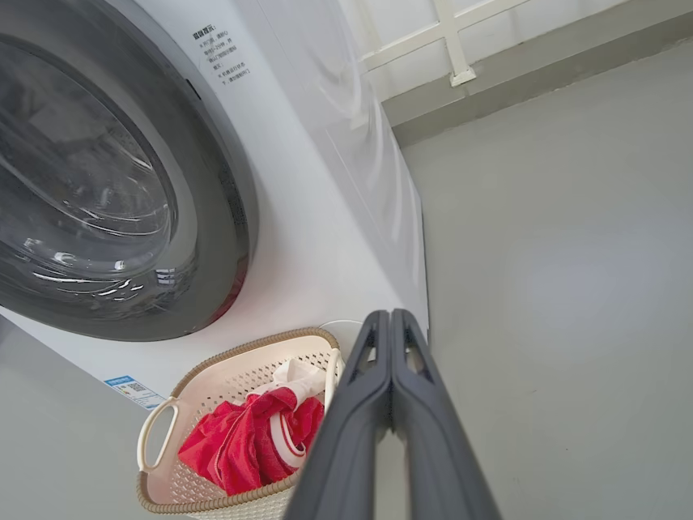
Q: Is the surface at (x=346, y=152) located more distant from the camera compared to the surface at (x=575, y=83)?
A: no
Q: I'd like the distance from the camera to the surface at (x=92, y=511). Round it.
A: approximately 75 centimeters
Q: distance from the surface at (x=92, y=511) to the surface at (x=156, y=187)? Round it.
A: approximately 68 centimeters
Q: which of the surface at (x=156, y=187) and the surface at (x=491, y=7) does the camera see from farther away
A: the surface at (x=491, y=7)
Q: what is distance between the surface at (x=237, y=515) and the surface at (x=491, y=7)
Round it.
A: approximately 136 centimeters
